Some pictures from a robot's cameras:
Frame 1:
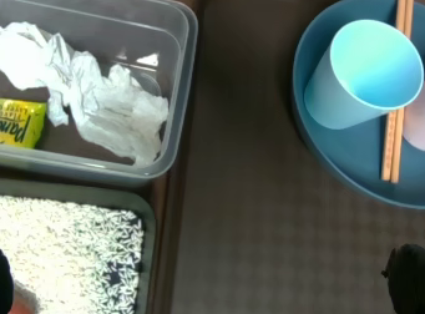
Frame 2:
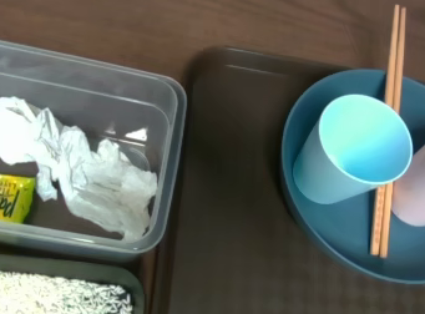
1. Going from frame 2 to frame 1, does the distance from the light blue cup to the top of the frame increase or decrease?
decrease
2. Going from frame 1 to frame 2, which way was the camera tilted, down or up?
up
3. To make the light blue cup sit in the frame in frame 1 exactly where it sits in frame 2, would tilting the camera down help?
no
